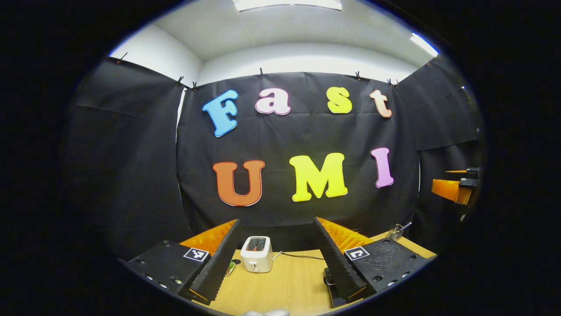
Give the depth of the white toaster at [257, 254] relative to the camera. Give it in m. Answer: about 0.444 meters
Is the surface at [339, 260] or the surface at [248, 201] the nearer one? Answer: the surface at [339, 260]
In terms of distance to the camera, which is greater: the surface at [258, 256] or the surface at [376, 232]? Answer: the surface at [376, 232]
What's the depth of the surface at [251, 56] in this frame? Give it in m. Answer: about 1.223 meters
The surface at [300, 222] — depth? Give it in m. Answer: about 0.727 meters
